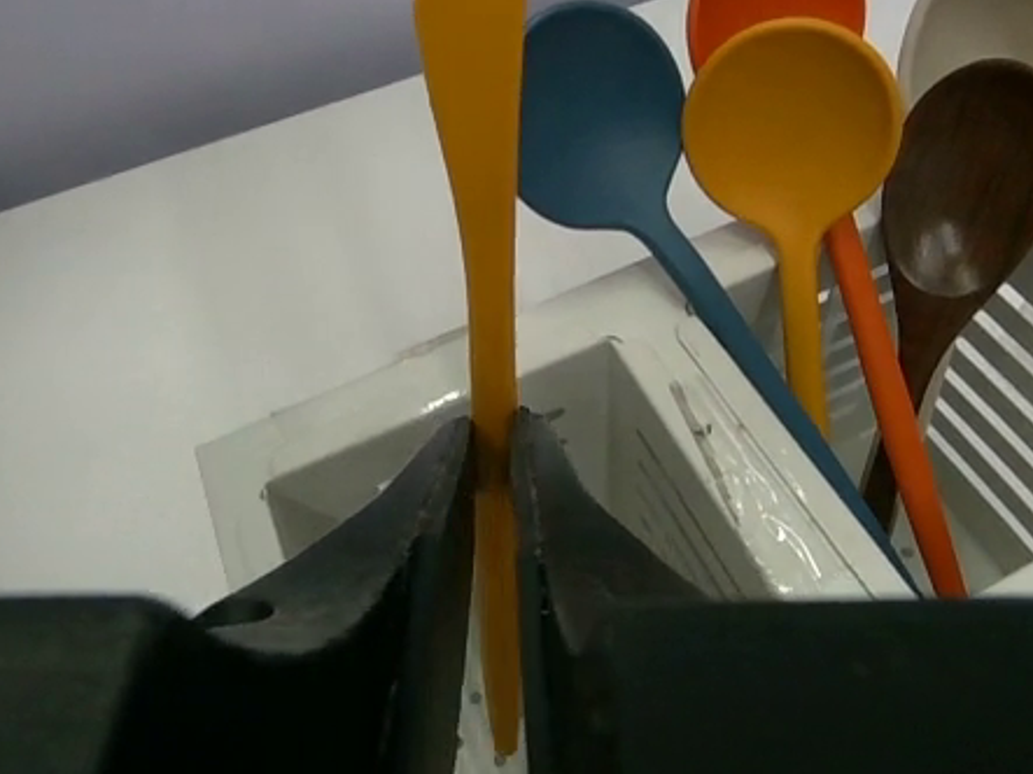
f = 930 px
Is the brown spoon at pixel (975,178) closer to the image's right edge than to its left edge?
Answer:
yes
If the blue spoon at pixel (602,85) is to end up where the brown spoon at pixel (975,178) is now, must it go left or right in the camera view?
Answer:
right
